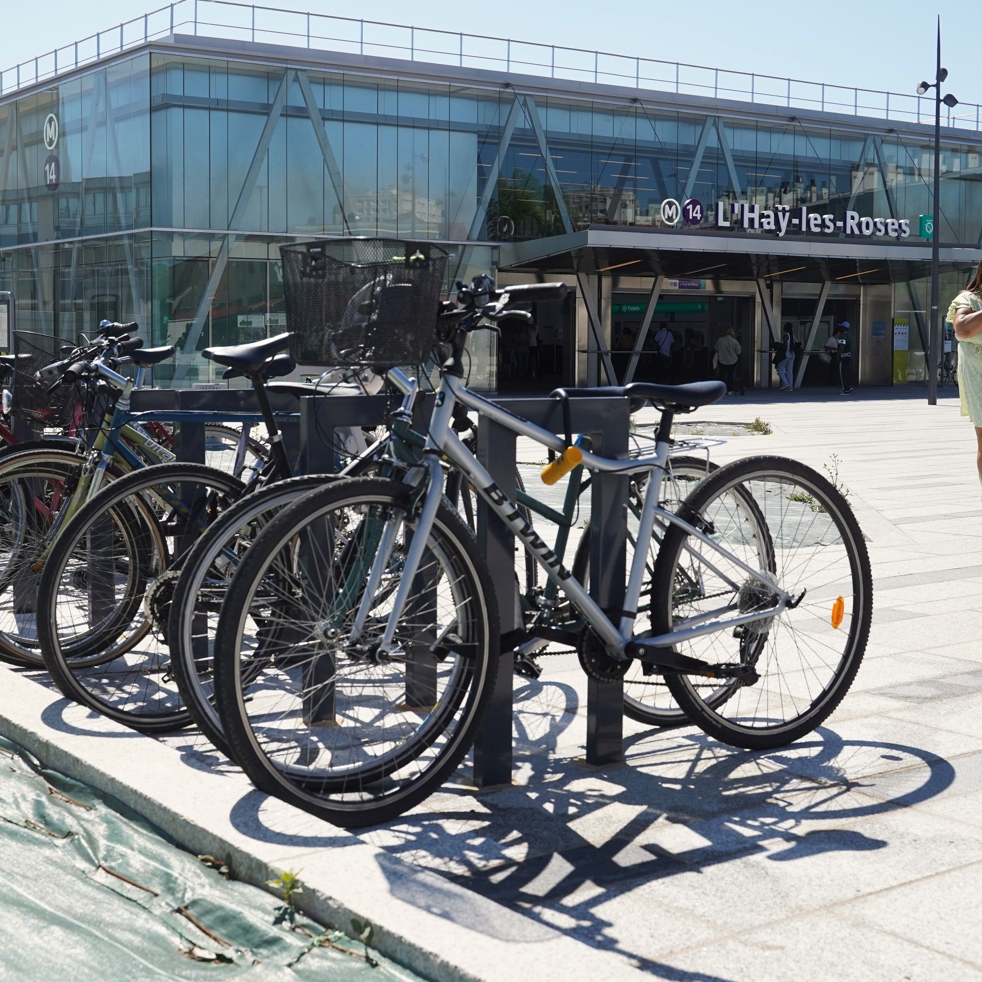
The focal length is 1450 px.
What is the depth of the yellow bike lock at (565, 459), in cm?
382.6
